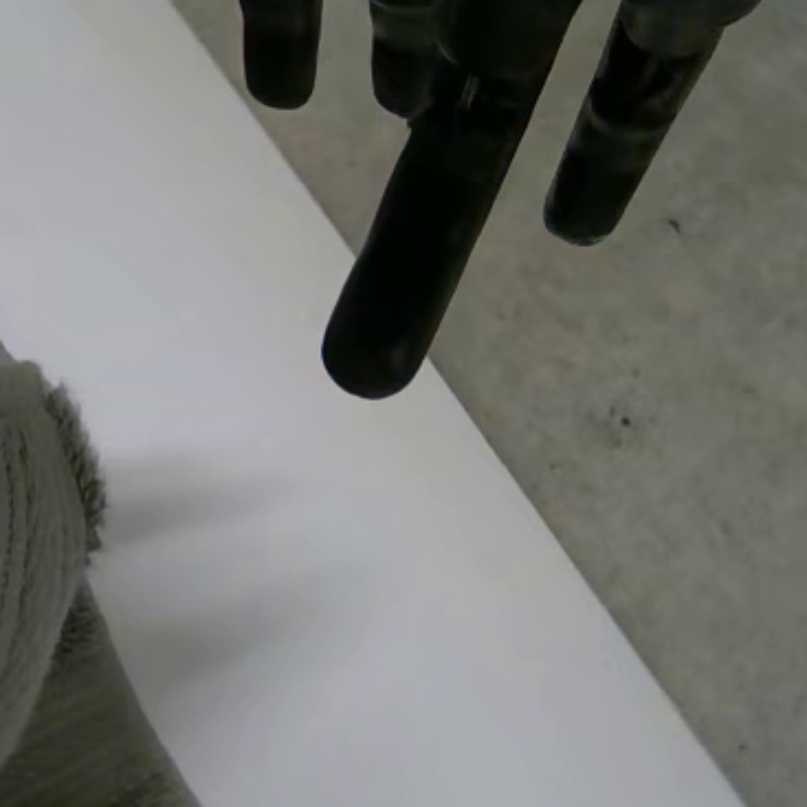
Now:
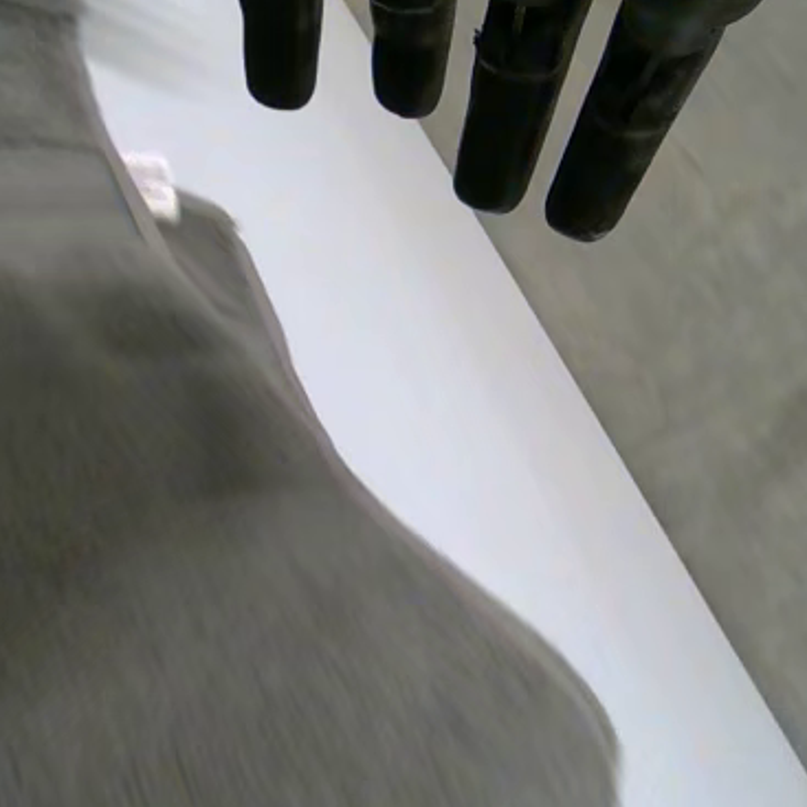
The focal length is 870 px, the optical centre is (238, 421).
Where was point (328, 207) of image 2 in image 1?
out of view
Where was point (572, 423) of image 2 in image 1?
[285, 205]
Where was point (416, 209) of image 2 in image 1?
[115, 21]
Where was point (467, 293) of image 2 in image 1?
[168, 92]
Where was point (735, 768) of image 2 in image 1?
[429, 477]
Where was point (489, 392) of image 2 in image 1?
[174, 165]
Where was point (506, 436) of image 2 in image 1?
[188, 199]
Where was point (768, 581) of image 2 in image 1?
[476, 325]
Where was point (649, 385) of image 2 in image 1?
[360, 165]
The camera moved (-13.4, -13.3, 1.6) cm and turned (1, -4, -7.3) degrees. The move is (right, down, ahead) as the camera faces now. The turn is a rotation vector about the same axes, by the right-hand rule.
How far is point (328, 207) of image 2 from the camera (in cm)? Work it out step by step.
Match in image 1: out of view, so can't triangulate
Depth ≈ 52.0 cm
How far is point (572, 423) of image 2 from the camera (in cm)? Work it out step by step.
Match in image 1: (285, 205)
Lens distortion: small
With the camera's turn undone = (285, 205) rotated by (-1, 4, 7.3) degrees = (372, 231)
Disparity in x = 372 - 572 = -200 px
Pixels from centre = 372 - 238 = 134 px
Depth = (focal length * move right - pixels from centre * move ahead) / disparity = (870 * (-13.4) - 134 * 1.6) / (-200) = (-11658 - 214.4) / (-200) = -11872.4 / (-200) = 59.4 cm
